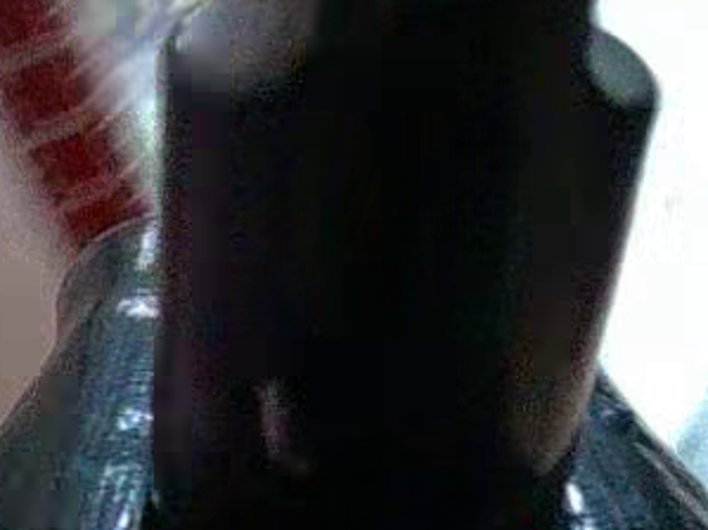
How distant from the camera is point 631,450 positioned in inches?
2.68

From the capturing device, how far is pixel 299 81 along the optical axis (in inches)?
2.19

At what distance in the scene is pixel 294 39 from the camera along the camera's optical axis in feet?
0.18

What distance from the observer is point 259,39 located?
0.06 m

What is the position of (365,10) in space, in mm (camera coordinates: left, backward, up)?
(-1, -55, 14)

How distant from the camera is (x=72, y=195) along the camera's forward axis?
1.996 feet

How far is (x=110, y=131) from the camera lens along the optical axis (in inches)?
23.13

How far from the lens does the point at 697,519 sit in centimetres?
6.6

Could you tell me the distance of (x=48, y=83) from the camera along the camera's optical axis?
560mm

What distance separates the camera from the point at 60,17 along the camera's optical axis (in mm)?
538
